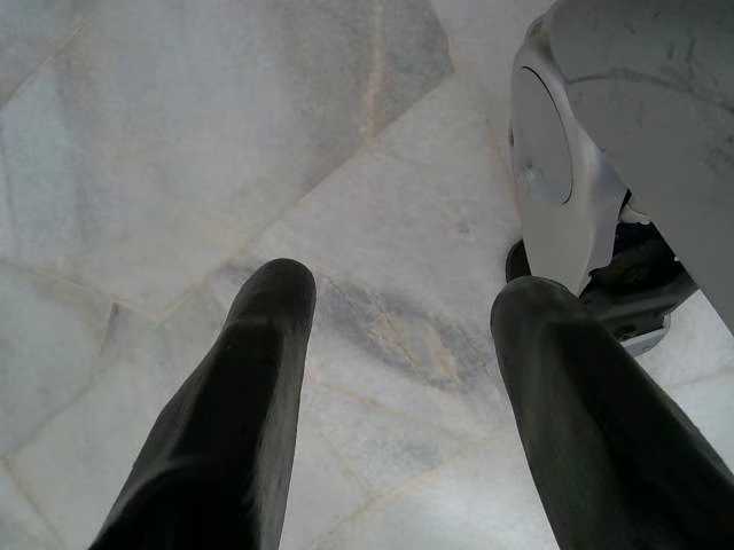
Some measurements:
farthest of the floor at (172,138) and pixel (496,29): the floor at (172,138)
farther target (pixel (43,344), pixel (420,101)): pixel (43,344)
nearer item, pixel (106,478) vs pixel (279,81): pixel (279,81)
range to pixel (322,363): 21.0 inches
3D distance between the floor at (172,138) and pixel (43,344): 12.7 inches
